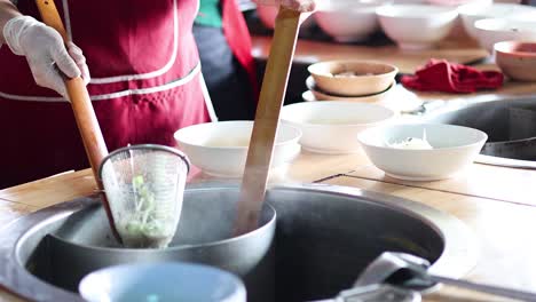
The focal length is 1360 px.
Of the red cloth at (451, 78) and the white ceramic bowl at (423, 160), the lower depth value goes to the white ceramic bowl.
The camera is separated from the stack of white bowl at (351, 81) by two hundred fifty-two centimetres.
Judging by eye, the wire mesh strainer at (146, 192) is one hundred eighty-nine centimetres from the camera.
For the spot at (40, 143) versus the spot at (370, 219), the deeper object is the spot at (40, 143).
In camera coordinates, the spot at (332, 145) has a depth of two hundred twenty-six centimetres.
